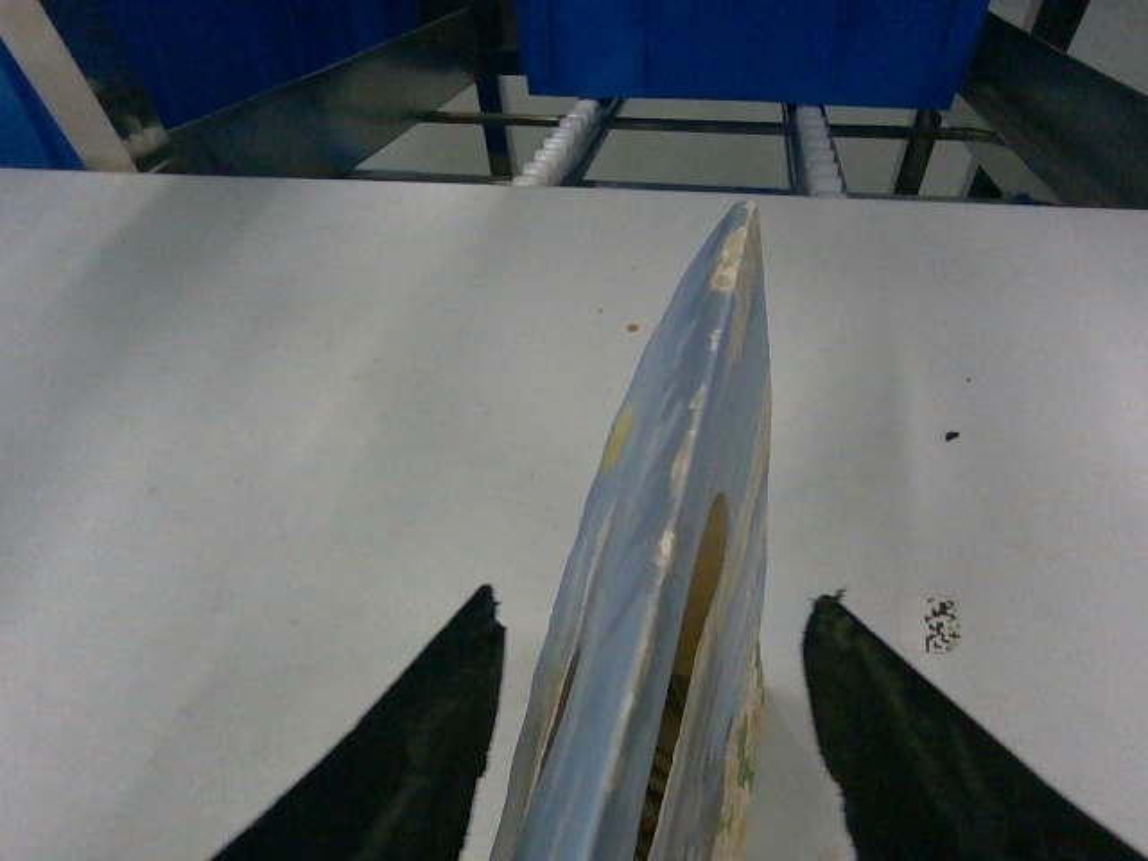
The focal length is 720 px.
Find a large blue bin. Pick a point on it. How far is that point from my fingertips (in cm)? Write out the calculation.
Where the fingertips would meet: at (653, 605), depth ≈ 10.1 cm
Large blue bin: at (854, 72), depth ≈ 69.2 cm
Forward = object depth - fingertip depth = 69.2 - 10.1 = 59.1 cm
Right of the fingertips ≈ 24.7 cm
Down from the fingertips ≈ -38.2 cm
Straight-line distance = sqrt(forward^2 + right^2 + down^2) = sqrt(59.1^2 + 24.7^2 + (-38.2)^2) = 74.6 cm
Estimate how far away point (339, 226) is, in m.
0.378
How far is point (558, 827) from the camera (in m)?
0.063
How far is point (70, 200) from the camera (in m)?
0.414
